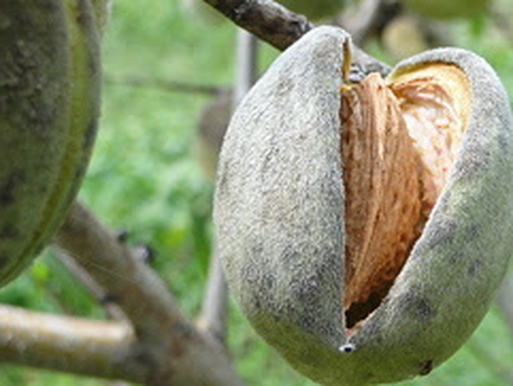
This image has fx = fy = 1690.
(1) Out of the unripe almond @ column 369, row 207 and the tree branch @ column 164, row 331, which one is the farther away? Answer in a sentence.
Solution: Looking at the unripe almond @ column 369, row 207 and the tree branch @ column 164, row 331, the one further back is the tree branch.
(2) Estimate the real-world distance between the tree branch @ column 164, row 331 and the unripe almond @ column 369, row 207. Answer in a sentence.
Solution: The distance separating the tree branch @ column 164, row 331 and the unripe almond @ column 369, row 207 is roughly 9.5 centimetres.
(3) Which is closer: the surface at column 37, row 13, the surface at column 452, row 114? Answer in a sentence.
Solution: Checking the surface at column 37, row 13 against the surface at column 452, row 114, the one with less depth is the surface at column 37, row 13.
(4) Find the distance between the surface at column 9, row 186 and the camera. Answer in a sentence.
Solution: The distance between the lens and the surface at column 9, row 186 is 15.4 centimetres.
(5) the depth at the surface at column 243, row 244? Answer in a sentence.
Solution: The distance from the camera to the surface at column 243, row 244 is 17.6 centimetres.
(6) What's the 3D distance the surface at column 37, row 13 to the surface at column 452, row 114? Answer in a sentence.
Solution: The surface at column 37, row 13 and the surface at column 452, row 114 sit about 5.5 centimetres from each other.
